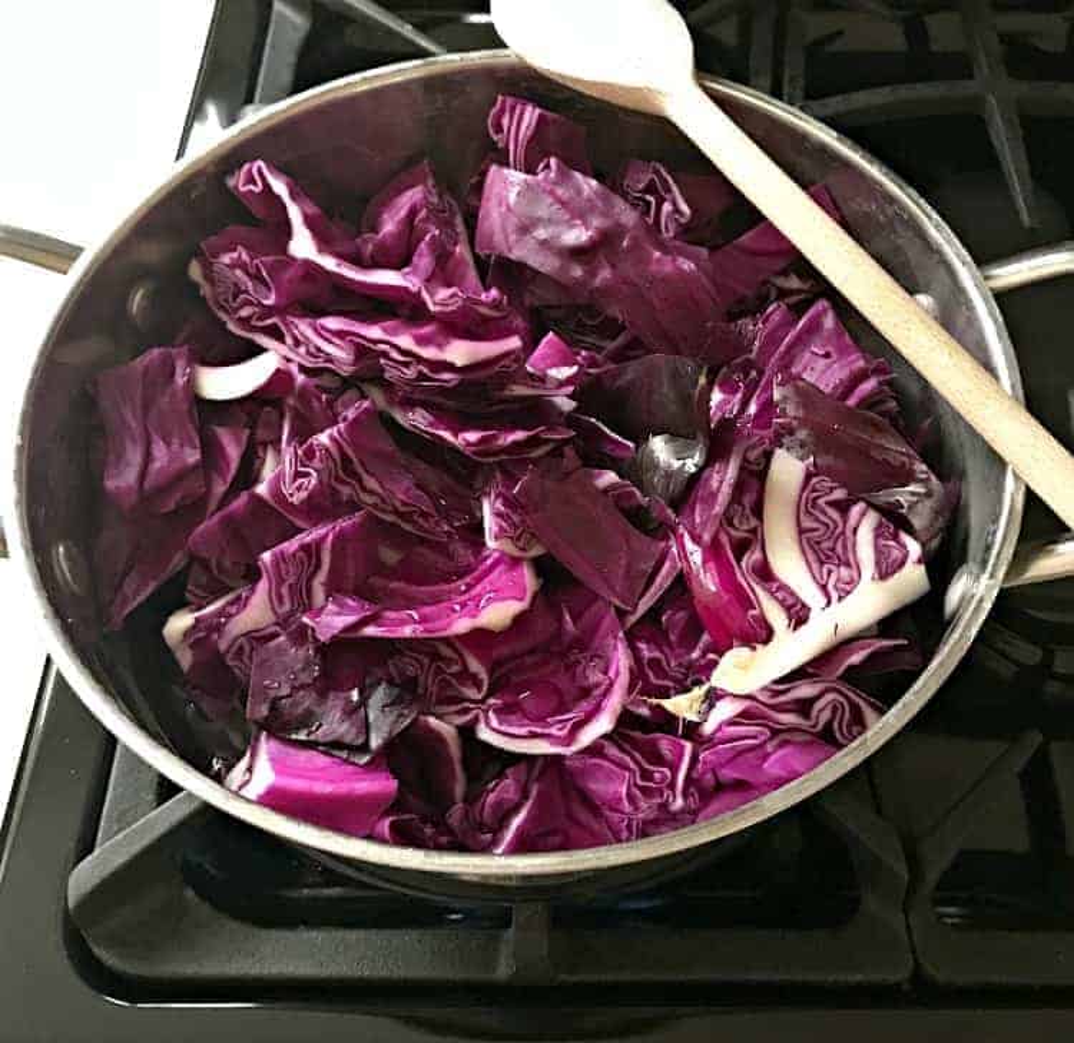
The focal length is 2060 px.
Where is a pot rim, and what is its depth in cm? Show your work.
Location: (543, 860)
Opposite edges: (13, 559), (1023, 494)
Apparent size = √((1023 − 13)² + (559 − 494)²) = 1012 px
True size ≈ 28.3 cm
Depth = focal length × true size ÷ apparent size = 2060 × 28.3 ÷ 1012 = 57.6 cm
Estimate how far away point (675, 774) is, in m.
0.619
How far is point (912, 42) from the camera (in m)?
0.803
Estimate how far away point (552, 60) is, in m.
0.684
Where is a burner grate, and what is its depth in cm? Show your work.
Location: (407, 937)
Opposite edges: (69, 903), (900, 914)
Apparent size = √((900 − 69)² + (914 − 903)²) = 831 px
True size ≈ 24.5 cm
Depth = focal length × true size ÷ apparent size = 2060 × 24.5 ÷ 831 = 60.7 cm
